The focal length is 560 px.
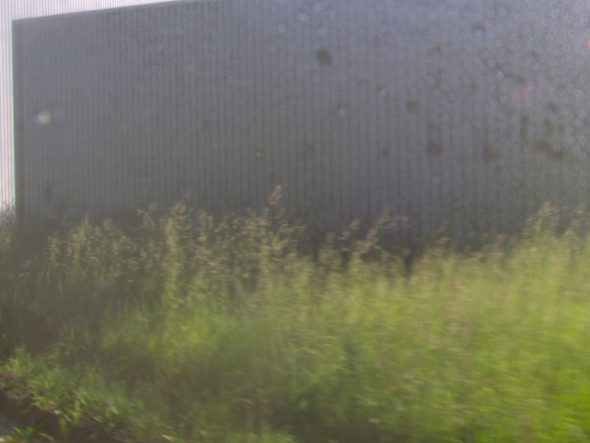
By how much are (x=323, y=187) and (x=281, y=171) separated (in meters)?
0.95

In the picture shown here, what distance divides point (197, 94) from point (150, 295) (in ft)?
21.6

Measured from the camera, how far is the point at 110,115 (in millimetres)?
13025

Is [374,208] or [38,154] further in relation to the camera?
[38,154]

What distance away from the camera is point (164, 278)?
6.26 metres

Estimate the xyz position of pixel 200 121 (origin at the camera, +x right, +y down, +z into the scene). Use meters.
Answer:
(-1.80, -1.90, 11.48)

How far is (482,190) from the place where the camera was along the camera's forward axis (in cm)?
811

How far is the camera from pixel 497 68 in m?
7.91

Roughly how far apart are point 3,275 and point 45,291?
79cm

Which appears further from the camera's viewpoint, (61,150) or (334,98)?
(61,150)

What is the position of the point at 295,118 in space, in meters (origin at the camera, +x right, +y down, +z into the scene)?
(0.03, -1.76, 10.09)

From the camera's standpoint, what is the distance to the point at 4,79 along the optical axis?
29490 mm

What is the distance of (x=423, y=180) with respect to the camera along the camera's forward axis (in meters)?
8.70

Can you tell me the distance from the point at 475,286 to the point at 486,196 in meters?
3.84

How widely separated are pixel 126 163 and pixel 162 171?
1.09m

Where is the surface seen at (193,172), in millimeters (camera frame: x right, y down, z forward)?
(-1946, -943, 11646)

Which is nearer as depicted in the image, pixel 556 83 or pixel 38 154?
pixel 556 83

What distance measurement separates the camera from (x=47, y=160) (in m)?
14.4

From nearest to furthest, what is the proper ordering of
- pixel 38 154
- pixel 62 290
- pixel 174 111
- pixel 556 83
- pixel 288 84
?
1. pixel 62 290
2. pixel 556 83
3. pixel 288 84
4. pixel 174 111
5. pixel 38 154

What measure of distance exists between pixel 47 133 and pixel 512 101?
36.3ft

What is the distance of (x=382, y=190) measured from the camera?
9.14m

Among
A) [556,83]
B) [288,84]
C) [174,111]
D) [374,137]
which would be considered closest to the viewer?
[556,83]

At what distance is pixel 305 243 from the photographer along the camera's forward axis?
6113mm
